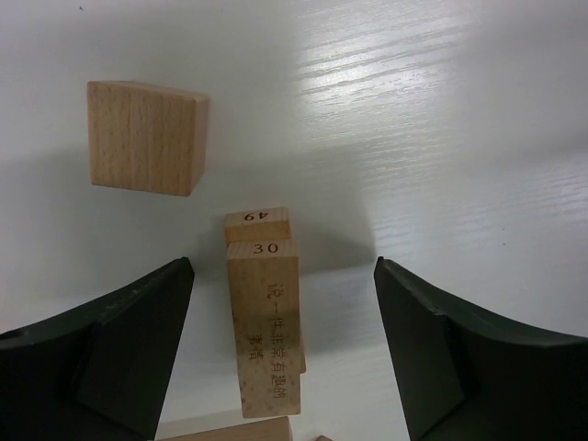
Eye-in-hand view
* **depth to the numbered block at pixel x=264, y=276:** 124 mm
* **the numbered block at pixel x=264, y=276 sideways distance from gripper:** left 5 mm
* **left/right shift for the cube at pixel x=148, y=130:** left 36 mm
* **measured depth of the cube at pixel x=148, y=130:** 102 mm
